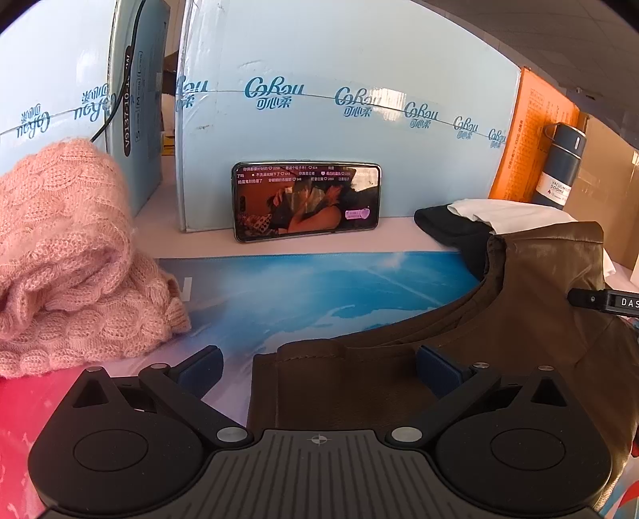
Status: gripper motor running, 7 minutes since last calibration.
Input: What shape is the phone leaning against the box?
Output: It is a rectangle with rounded corners.
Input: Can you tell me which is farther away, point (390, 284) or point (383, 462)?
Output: Point (390, 284).
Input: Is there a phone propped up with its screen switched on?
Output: Yes, there is.
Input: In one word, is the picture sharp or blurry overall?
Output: Sharp
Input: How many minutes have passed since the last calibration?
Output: It has been 7 minutes since the last calibration.
